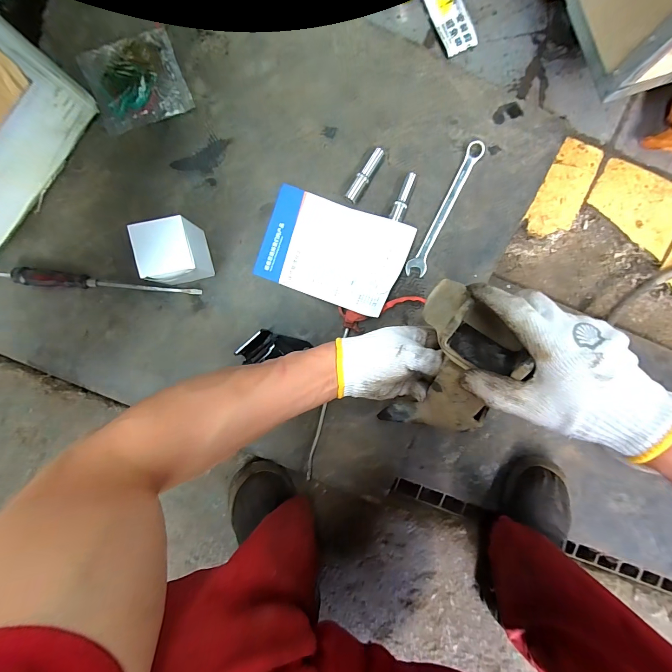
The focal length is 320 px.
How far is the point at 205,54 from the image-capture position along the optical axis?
0.437 metres

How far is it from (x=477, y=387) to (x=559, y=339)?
0.244 feet

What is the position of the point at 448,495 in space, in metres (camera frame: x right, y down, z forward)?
(0.194, 0.277, 0.550)

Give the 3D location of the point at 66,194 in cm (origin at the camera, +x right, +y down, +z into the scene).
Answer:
(-39.1, -20.6, 46.0)

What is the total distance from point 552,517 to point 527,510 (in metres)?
0.035

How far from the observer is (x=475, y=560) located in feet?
1.783

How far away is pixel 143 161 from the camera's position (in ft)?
1.498

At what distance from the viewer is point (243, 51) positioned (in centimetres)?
43.6

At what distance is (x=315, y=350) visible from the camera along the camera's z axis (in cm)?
35.1

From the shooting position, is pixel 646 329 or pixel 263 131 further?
pixel 646 329

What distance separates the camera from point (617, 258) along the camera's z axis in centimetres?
51.7

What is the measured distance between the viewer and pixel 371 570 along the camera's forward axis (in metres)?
0.538

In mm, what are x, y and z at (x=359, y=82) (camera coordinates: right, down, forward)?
(32, -353, 442)

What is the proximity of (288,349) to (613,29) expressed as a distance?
0.542 meters

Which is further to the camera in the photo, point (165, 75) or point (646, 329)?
point (646, 329)

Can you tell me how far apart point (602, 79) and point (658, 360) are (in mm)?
419

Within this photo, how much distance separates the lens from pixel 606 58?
14.52 inches

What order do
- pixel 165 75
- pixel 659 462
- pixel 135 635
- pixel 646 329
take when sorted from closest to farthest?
pixel 135 635 < pixel 659 462 < pixel 165 75 < pixel 646 329

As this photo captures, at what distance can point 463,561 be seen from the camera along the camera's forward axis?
21.40 inches

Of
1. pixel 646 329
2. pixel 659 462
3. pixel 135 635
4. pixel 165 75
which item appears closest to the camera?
pixel 135 635

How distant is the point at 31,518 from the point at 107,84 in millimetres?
522

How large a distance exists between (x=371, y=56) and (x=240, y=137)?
8.37 inches
